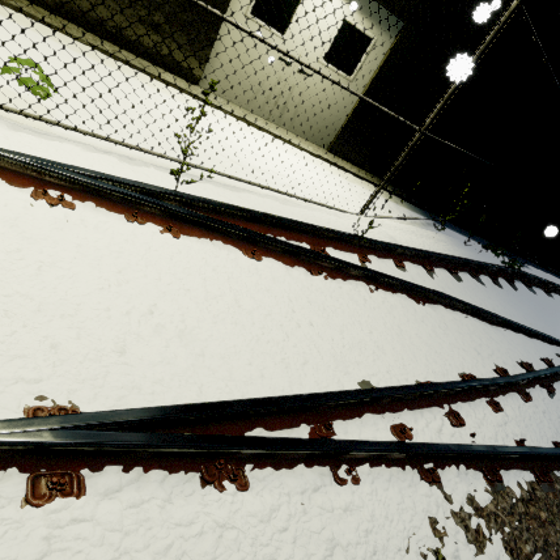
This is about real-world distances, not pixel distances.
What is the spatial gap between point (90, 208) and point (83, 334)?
4.05 ft

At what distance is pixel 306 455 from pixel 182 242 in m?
1.92

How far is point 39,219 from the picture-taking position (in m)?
2.68

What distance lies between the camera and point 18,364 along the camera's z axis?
5.96 feet

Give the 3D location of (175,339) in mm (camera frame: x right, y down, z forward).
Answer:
(-634, 371, 2478)

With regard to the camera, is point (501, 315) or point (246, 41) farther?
point (246, 41)

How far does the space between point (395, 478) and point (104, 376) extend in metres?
1.85

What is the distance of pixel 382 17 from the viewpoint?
325 inches

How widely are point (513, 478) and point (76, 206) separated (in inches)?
153

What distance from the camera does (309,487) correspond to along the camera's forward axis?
209 cm

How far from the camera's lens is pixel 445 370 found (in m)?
3.97

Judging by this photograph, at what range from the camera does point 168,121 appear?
5.99 meters

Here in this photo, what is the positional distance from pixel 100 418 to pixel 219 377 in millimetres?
886

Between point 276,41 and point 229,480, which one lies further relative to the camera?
point 276,41

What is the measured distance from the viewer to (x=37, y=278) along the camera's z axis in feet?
7.56

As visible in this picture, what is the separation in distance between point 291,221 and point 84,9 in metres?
5.35

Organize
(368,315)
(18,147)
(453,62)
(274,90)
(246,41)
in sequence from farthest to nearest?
(274,90) → (246,41) → (368,315) → (18,147) → (453,62)

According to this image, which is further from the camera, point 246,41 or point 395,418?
point 246,41

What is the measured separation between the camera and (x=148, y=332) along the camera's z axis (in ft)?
7.86

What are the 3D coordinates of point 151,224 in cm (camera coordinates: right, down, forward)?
(-101, -41, 328)

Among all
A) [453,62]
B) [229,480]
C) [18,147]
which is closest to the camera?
[229,480]

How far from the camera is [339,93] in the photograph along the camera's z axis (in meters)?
8.85

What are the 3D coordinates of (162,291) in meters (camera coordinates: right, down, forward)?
(-0.79, 0.09, 2.76)
